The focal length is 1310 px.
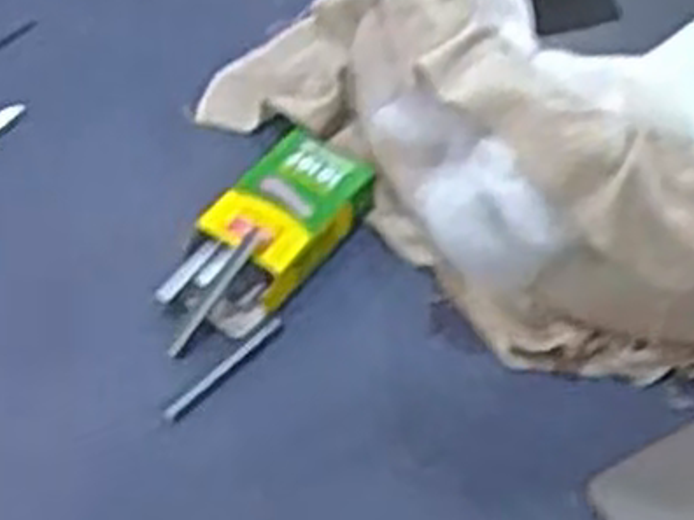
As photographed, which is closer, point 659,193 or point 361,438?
point 659,193

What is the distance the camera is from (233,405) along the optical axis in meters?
0.86

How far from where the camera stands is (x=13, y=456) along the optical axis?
33.30 inches

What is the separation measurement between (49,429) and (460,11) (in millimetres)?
382

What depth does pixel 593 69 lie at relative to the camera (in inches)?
31.58

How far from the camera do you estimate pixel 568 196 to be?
2.619 feet

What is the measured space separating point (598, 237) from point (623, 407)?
0.403 ft

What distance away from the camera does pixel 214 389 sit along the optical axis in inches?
34.00

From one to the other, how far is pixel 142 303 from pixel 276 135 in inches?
6.91

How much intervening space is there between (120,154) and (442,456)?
14.10 inches

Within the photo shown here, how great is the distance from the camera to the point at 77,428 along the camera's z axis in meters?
0.85

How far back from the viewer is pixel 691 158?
76.8 cm

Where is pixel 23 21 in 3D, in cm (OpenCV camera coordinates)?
(-28.1, -20.7, 112.7)

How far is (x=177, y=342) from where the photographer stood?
2.879ft

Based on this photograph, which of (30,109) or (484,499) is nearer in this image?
(484,499)

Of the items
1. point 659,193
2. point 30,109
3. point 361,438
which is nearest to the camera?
point 659,193

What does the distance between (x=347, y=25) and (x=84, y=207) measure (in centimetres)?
25.5

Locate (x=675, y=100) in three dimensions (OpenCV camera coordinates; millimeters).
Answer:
(199, -97, 805)

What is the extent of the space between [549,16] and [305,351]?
27.0 cm

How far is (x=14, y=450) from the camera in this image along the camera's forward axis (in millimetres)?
847

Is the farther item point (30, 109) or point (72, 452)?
point (30, 109)

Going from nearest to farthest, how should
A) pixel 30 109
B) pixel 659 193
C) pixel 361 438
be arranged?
pixel 659 193 → pixel 361 438 → pixel 30 109

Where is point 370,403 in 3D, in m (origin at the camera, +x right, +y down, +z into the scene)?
(0.015, 0.093, 0.855)
